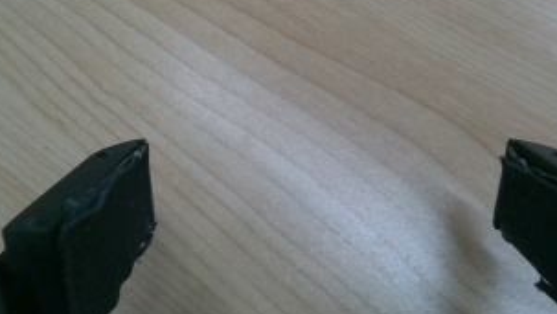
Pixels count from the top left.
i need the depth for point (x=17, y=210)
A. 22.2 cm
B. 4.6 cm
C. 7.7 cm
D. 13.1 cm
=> D. 13.1 cm
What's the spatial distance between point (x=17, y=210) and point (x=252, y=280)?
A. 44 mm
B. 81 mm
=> B. 81 mm
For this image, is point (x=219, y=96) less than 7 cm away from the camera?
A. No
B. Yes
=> A. No
